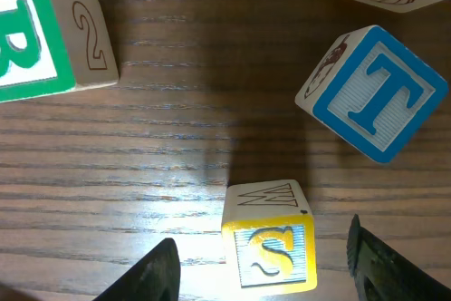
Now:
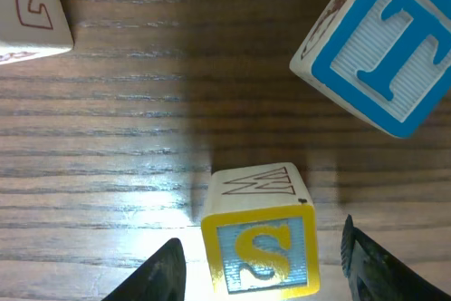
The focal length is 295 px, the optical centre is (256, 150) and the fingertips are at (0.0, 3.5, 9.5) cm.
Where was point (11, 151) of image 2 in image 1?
[60, 164]
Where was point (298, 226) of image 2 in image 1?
[300, 232]
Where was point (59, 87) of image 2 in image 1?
[104, 113]
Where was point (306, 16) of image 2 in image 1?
[309, 61]
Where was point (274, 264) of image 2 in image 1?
[280, 264]
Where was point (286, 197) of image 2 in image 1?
[290, 208]
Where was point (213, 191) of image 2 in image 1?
[229, 202]
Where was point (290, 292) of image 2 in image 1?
[292, 287]
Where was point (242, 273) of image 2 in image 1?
[253, 270]
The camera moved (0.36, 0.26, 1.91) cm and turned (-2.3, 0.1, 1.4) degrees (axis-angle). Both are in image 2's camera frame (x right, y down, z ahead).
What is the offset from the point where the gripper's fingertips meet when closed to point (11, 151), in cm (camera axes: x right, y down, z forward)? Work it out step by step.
In image 1: (60, 164)
Lens distortion: small
With the camera's turn undone = (60, 164) rotated by (2.3, -0.1, -1.4) degrees = (60, 157)
Shift in x = 60 - 11 = 49 px
Pixels from centre = 60 - 256 = -196 px
Depth = (focal length × move right - pixels from centre × move ahead) / shift = (295 × 0.36 - (-196) × 1.91) / 49 = (106.2 - (-374.36)) / 49 = 480.56 / 49 = 9.8 cm
Right of the camera ≈ -8.3 cm
Down from the camera ≈ 0.1 cm
Offset = (right, down, depth) - fingertips = (-8.3, 0.1, 9.8) - (0.0, 3.5, 9.5) = (-8.3, -3.4, 0.3) cm
Is that point where the fingertips would close? no
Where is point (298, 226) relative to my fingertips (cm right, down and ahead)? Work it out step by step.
In image 1: (300, 232)
Lens distortion: small
With the camera's turn undone = (300, 232) rotated by (2.3, -0.1, -1.4) degrees = (301, 218)
Shift in y = 218 - 226 = -8 px, too small to triangulate
Depth by eye ≈ 7.7 cm
Right of the camera = (x - centre x) × depth / focal length = (298 - 256) × 7.7 / 295 = 1.1 cm
Down from the camera = (y - centre y) × depth / focal length = (226 - 150) × 7.7 / 295 = 2.0 cm
Offset = (right, down, depth) - fingertips = (1.1, 2.0, 7.7) - (0.0, 3.5, 9.5) = (1.1, -1.5, -1.8) cm
Is that point where the fingertips would close? no
